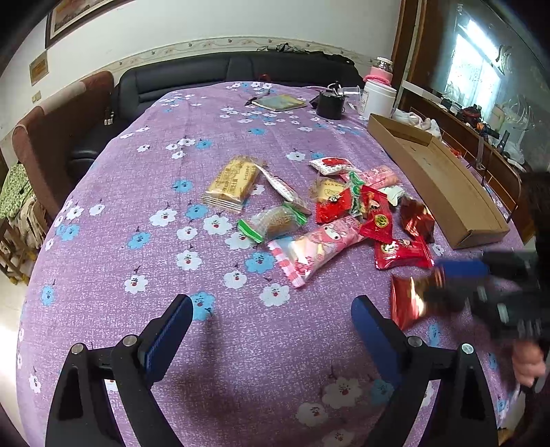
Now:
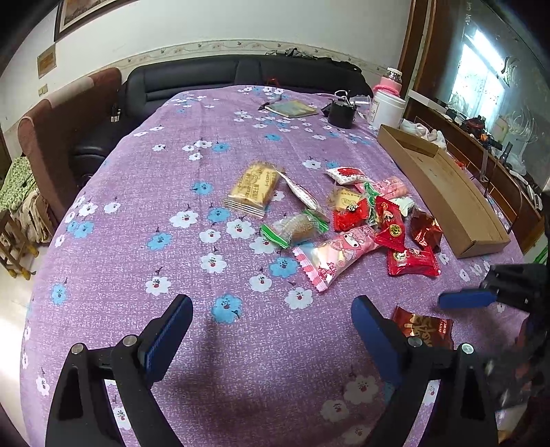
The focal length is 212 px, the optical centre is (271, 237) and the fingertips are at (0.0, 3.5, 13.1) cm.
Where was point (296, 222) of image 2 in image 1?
[272, 215]
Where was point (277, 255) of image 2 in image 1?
[253, 251]
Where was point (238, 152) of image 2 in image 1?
[221, 148]
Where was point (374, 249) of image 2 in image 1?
[359, 241]
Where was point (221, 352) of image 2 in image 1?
[194, 350]
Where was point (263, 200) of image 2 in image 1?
[241, 195]
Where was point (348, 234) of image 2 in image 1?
[329, 225]
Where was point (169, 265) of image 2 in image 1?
[147, 263]
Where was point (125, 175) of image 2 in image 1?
[110, 177]
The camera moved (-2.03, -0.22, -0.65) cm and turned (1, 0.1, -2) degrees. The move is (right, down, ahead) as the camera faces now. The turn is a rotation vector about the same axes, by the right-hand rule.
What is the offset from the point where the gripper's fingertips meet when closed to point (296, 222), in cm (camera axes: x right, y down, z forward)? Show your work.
Same point in image 1: (272, 215)
Lens distortion: small
With the camera's turn undone = (272, 215) rotated by (-1, -0.1, 2) degrees = (272, 219)
Disparity in x = 272 - 296 = -24 px
Pixels from centre = 272 - 271 = 1 px
Depth = (focal length * move right - pixels from centre * move ahead) / disparity = (212 * (-2.03) - 1 * (-0.65)) / (-24) = (-430.36 - (-0.65)) / (-24) = -429.71 / (-24) = 17.9 cm
Right of the camera = (x - centre x) * depth / focal length = (296 - 271) * 17.9 / 212 = 2.1 cm
Down from the camera = (y - centre y) * depth / focal length = (222 - 237) * 17.9 / 212 = -1.3 cm
Offset = (right, down, depth) - fingertips = (2.1, -1.3, 17.9) - (0.0, 3.5, 13.1) = (2.1, -4.8, 4.8) cm
Between the fingers? no
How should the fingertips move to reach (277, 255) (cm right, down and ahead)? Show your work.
Same point in image 1: (253, 251)
Lens distortion: small
With the camera's turn undone = (253, 251) rotated by (-1, -0.1, 2) degrees = (252, 254)
Disparity in x = 252 - 277 = -25 px
Pixels from centre = 252 - 271 = -19 px
Depth = (focal length * move right - pixels from centre * move ahead) / disparity = (212 * (-2.03) - (-19) * (-0.65)) / (-25) = (-430.36 - 12.35) / (-25) = -442.71 / (-25) = 17.7 cm
Right of the camera = (x - centre x) * depth / focal length = (277 - 271) * 17.7 / 212 = 0.5 cm
Down from the camera = (y - centre y) * depth / focal length = (255 - 237) * 17.7 / 212 = 1.5 cm
Offset = (right, down, depth) - fingertips = (0.5, 1.5, 17.7) - (0.0, 3.5, 13.1) = (0.5, -2.0, 4.6) cm
Between the fingers? no
